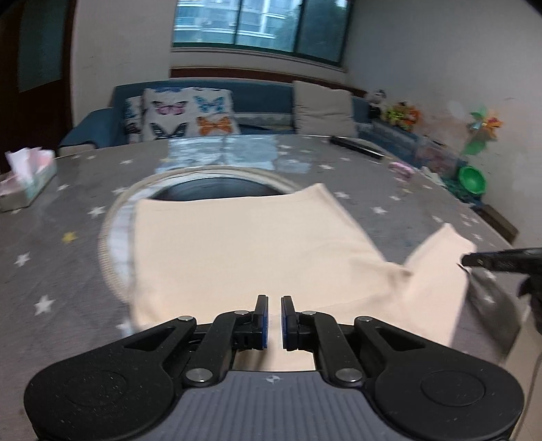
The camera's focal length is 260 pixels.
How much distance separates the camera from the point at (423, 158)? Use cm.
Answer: 177.6
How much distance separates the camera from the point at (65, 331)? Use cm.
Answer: 15.7
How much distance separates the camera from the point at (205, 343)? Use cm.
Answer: 7.5
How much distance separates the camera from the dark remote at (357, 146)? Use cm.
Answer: 69.1
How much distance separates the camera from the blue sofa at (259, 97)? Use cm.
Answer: 183.4
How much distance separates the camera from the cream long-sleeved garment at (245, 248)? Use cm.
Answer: 28.4
